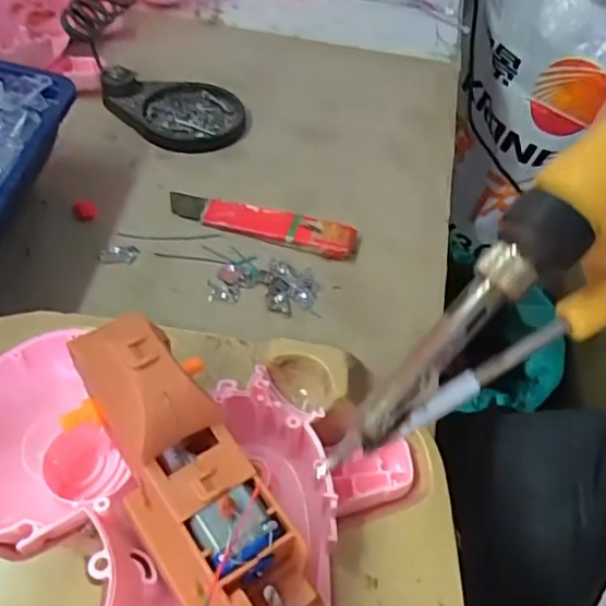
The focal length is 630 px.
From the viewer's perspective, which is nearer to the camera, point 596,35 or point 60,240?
point 60,240

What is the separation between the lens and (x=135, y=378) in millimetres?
153

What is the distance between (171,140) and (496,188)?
1.645 ft

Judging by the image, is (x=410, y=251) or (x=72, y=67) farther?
(x=72, y=67)

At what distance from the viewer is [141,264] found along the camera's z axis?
319 mm

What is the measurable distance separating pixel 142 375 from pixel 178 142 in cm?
26.4

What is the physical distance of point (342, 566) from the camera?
0.19m

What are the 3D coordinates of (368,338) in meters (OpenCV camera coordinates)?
(0.031, 0.017, 0.295)

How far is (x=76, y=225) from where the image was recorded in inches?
13.14

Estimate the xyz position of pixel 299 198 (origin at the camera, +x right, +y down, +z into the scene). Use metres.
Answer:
(-0.002, -0.061, 0.364)

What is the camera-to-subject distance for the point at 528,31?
691mm

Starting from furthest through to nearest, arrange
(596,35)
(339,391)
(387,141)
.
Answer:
(596,35), (387,141), (339,391)

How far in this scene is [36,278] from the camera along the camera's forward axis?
0.31 metres

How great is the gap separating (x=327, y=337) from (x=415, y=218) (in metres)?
0.11

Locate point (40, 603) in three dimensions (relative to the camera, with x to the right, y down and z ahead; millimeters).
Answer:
(-69, 79, 165)

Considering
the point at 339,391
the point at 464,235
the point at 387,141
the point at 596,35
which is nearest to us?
the point at 339,391

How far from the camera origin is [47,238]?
12.92 inches

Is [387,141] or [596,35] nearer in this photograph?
[387,141]

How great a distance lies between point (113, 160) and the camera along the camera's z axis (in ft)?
1.23

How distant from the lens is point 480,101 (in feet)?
2.61

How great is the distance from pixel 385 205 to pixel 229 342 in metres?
0.17

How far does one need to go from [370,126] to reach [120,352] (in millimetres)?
302

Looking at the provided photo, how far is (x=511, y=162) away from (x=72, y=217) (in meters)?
0.56
